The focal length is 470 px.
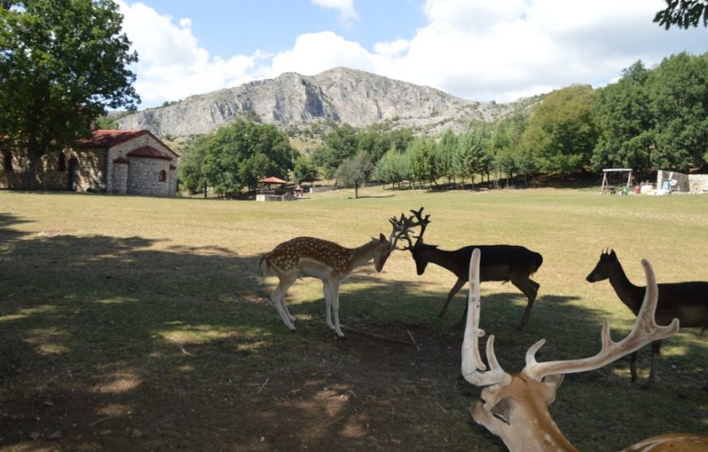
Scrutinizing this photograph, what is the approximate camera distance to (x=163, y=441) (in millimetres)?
4730

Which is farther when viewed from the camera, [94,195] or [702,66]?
[702,66]

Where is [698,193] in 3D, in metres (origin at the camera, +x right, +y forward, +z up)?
(38.89, 53.41, 3.67)

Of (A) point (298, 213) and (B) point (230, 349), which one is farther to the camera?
(A) point (298, 213)

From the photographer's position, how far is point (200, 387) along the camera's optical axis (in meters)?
5.93

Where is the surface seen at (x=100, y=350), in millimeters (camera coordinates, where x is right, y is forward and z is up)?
(-3628, 6773, -1782)

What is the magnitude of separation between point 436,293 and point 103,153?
49.2 meters

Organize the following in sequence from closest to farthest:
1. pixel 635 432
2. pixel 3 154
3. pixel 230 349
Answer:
pixel 635 432
pixel 230 349
pixel 3 154

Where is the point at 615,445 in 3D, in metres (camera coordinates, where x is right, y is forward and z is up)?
(2.92, 5.27, -2.45)

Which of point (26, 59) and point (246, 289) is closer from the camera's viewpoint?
point (246, 289)

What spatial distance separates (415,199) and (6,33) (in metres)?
42.2

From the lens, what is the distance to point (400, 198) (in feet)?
222

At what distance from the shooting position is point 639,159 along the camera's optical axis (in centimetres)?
7225

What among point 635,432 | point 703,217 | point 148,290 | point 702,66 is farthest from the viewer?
point 702,66

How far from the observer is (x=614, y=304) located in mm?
12484

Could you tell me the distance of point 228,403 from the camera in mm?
5613

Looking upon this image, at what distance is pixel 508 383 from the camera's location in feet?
9.80

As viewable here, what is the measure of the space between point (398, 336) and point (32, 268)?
9478 millimetres

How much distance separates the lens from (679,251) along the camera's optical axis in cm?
2002

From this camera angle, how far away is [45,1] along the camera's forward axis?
40.8 m

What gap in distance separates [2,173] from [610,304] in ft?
203

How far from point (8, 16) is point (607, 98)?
79165 mm

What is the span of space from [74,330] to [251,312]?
3.10 metres
